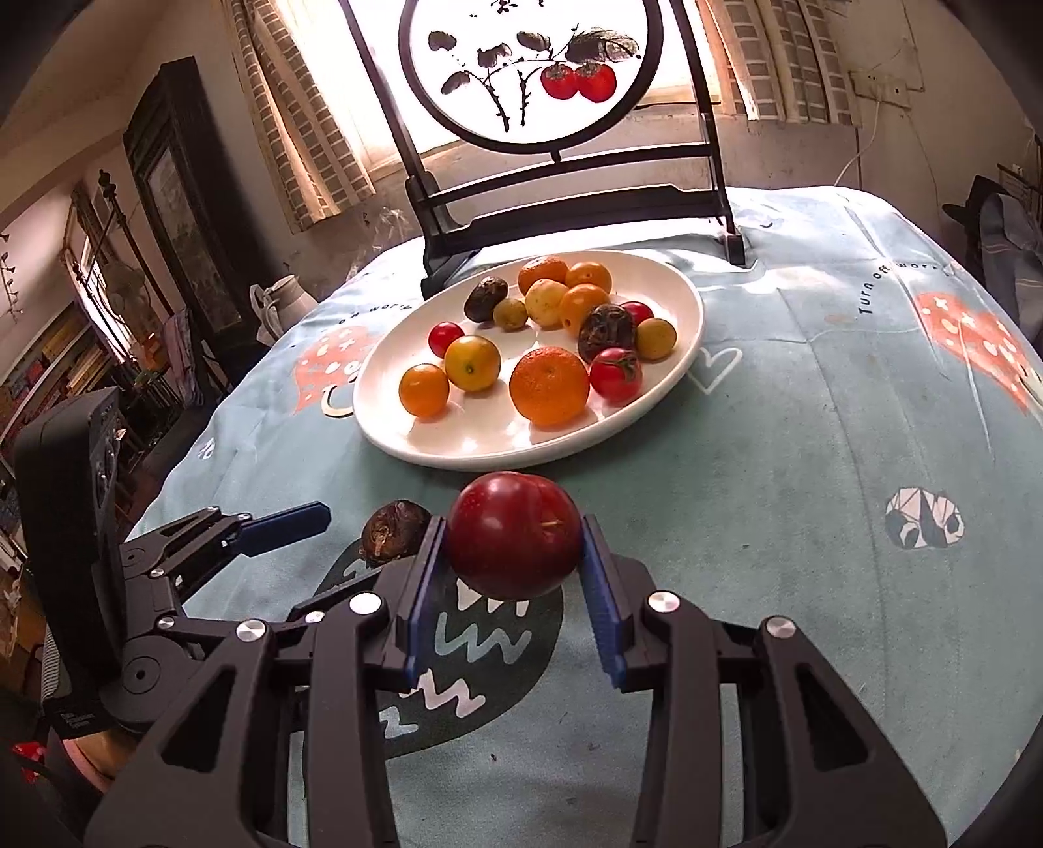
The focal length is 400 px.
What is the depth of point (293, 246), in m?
1.27
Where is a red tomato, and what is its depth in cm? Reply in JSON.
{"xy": [512, 534], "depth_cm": 10.1}
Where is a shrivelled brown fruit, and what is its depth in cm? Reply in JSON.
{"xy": [392, 534], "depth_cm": 19.1}
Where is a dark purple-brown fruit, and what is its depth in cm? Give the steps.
Position in the image: (606, 328)
Opposite edges: (577, 341), (633, 321)
Size in the image = √((633 − 577)² + (341 − 321)²) = 59 px
Physical size ≈ 3.7 cm
Depth = focal length × physical size / size in the image = 400 × 3.7 / 59 = 25.1 cm
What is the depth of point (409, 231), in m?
1.05
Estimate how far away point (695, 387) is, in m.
0.22
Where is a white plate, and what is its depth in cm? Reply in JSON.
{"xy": [480, 434], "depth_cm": 24.6}
